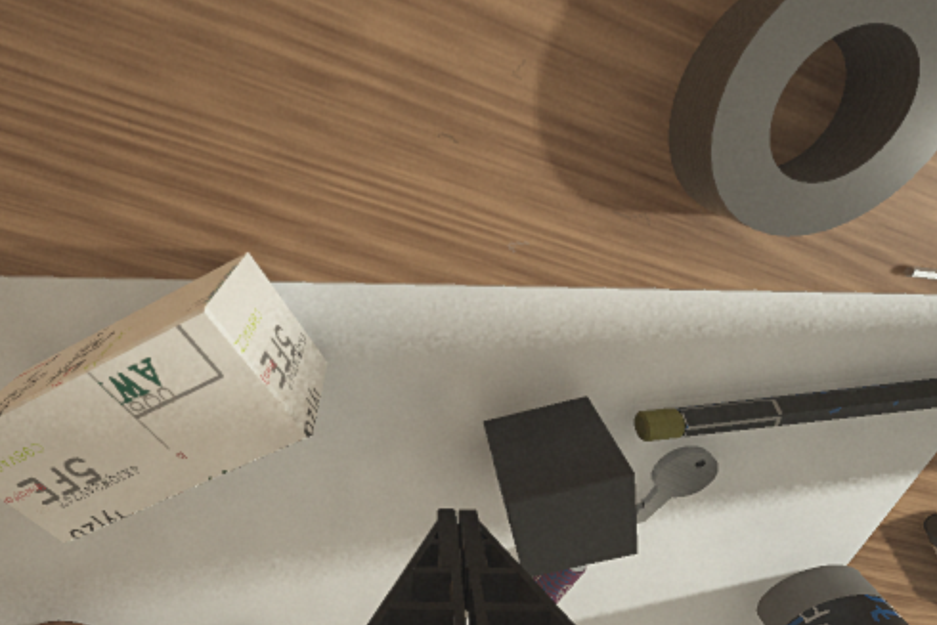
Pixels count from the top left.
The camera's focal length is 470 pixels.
<question>Determine the axial distance between the fingertips and the key. Roughly is fine. Reply in plain English.</question>
<answer>The approach-axis offset between the TCP and the key is 3 cm.</answer>
<question>How far do the fingertips need to slide left or right to match up with the pencil at (796,409)? Roughly is fine. Reply in plain English.</question>
<answer>For the fingers to line up with the pencil at (796,409), the hand should shift 12 cm right.</answer>
<question>what sideways move puts the gripper in line with the spot at pixel (243,547)? Roughly is fine. Reply in plain English.</question>
<answer>The side-to-side move that centers the gripper on the spot at pixel (243,547) is 9 cm left.</answer>
<question>The key: left or right of the hand? Reply in plain English.</question>
<answer>With respect to the fingers, the key is located on the right.</answer>
<question>If I want the fingers aimed exactly at the box at (148,406), how do I shift them without going forward? Roughly is fine. Reply in plain English.</question>
<answer>The lateral and vertical move bringing the gripper in line with the box at (148,406) is 8 cm left and 5 cm up.</answer>
<question>The roll of tape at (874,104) — left of the gripper or not?</question>
<answer>no</answer>
<question>Is the block at (563,486) found on the right side of the jaws from the camera's view?</question>
<answer>yes</answer>
